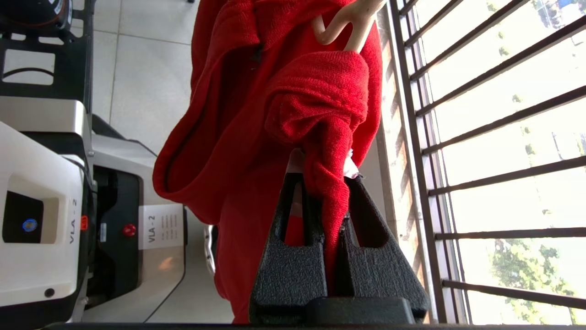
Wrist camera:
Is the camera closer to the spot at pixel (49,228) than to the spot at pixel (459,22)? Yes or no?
Yes

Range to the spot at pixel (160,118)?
101 centimetres

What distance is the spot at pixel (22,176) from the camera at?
30 centimetres

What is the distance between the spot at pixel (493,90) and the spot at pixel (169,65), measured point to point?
103 centimetres

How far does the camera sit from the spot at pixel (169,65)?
107 centimetres

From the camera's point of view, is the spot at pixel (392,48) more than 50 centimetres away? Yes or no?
Yes

